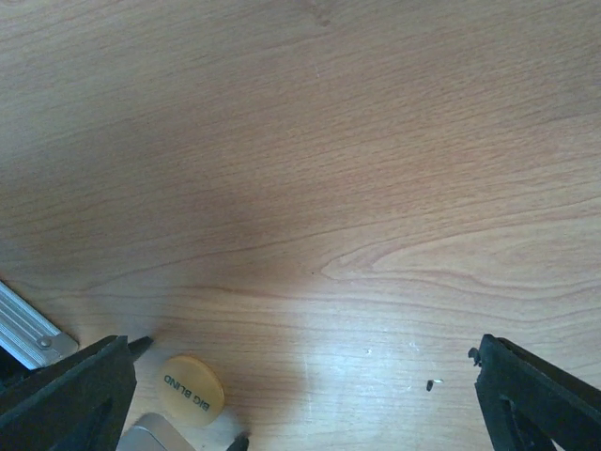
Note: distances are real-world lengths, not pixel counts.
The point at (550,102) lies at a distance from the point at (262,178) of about 13 centimetres.
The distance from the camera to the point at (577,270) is 16 centimetres.
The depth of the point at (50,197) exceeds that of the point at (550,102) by 9 centimetres.
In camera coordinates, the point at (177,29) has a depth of 19 centimetres.
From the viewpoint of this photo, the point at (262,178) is 19 centimetres away.
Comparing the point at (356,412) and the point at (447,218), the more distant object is the point at (356,412).
